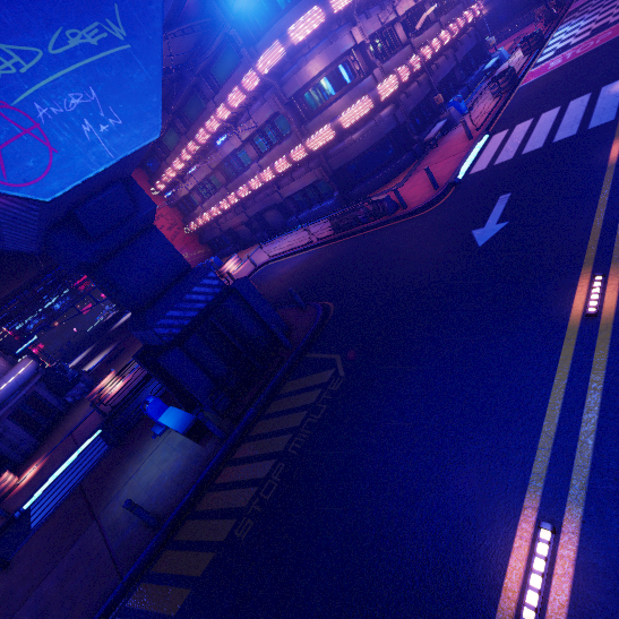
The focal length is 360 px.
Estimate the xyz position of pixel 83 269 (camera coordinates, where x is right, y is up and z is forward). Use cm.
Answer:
(-728, 130, 1145)

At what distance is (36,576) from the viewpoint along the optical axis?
36.6ft

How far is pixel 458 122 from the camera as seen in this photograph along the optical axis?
72.2 feet

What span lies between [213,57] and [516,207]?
19925 mm

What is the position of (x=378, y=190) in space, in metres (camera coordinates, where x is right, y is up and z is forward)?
(4.09, 7.12, 21.44)

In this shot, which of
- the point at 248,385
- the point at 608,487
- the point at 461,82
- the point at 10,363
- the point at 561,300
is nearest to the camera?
the point at 608,487

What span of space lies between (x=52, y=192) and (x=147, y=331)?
5196mm

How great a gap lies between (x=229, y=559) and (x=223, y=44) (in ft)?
80.1

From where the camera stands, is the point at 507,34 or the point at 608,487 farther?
the point at 507,34

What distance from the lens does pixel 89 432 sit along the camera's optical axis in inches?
749

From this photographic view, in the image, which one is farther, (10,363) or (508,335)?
(10,363)

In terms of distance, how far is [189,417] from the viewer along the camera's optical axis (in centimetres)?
1148

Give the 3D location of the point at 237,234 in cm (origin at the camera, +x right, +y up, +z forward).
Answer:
(-683, 709, 3368)

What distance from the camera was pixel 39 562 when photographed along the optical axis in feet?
38.4

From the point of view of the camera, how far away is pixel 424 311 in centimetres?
996

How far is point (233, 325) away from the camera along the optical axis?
40.7 feet

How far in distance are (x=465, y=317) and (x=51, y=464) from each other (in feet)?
70.1

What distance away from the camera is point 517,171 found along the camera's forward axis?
1302 cm

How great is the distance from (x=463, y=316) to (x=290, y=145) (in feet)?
58.0

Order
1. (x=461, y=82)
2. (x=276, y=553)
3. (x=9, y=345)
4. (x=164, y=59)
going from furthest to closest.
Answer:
1. (x=9, y=345)
2. (x=461, y=82)
3. (x=164, y=59)
4. (x=276, y=553)

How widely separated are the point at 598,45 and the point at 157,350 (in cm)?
2547

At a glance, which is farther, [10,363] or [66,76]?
[10,363]

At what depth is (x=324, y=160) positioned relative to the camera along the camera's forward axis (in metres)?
21.7
